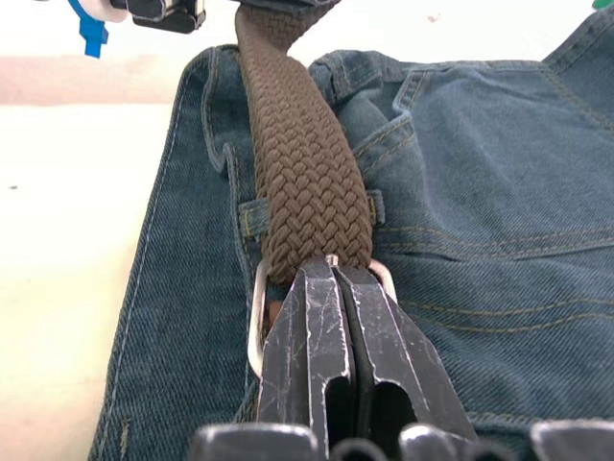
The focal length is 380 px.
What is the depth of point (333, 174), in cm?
10.8
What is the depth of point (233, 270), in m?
0.122
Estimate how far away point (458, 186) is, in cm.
16.0
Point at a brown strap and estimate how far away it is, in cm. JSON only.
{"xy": [308, 173], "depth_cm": 10.7}
